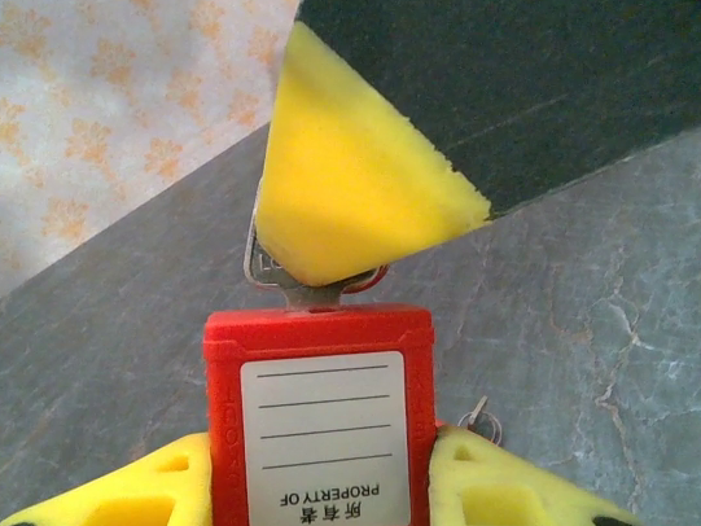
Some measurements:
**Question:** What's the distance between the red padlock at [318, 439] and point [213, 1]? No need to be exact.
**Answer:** approximately 0.70 m

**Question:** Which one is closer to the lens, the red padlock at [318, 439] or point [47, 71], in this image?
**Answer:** the red padlock at [318, 439]

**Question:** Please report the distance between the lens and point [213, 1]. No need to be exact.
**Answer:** approximately 0.65 m

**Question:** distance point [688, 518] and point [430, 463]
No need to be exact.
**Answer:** approximately 0.21 m

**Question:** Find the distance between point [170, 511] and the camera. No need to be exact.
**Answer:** approximately 0.07 m

